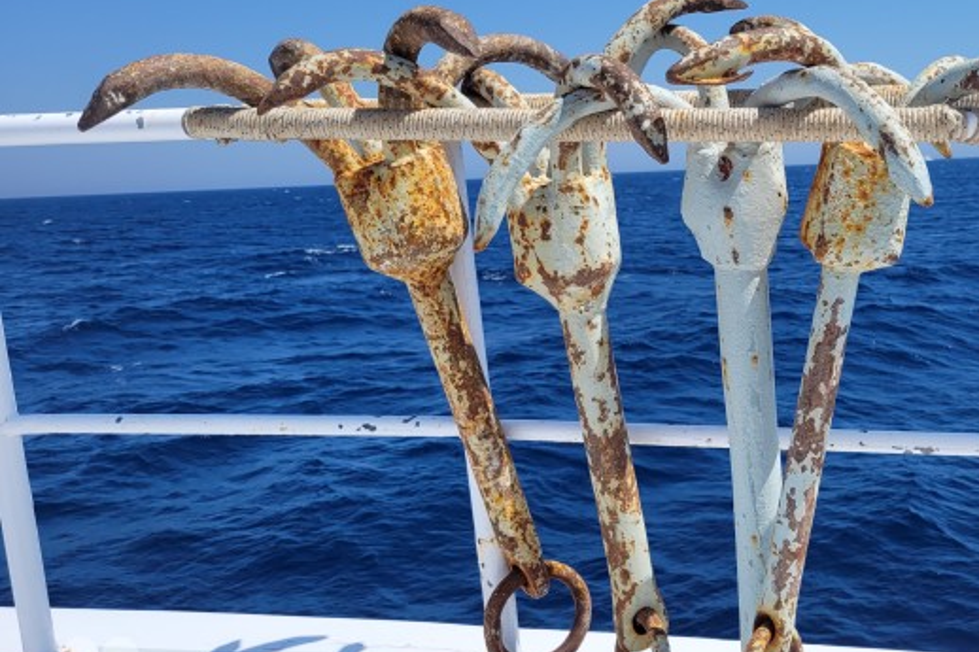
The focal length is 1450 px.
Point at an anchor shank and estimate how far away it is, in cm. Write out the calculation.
Location: (611, 469)
Edge pixels: (584, 310), (641, 647)
Apparent size = √((641 - 584)² + (647 - 310)²) = 342 px
Physical size ≈ 43.1 cm
Distance = focal length × physical size / apparent size = 1450 × 43.1 / 342 = 182.7 cm
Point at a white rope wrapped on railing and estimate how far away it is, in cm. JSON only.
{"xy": [605, 121], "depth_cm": 156.4}
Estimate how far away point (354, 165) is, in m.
1.789
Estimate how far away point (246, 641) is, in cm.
226.7
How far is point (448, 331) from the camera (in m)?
1.855
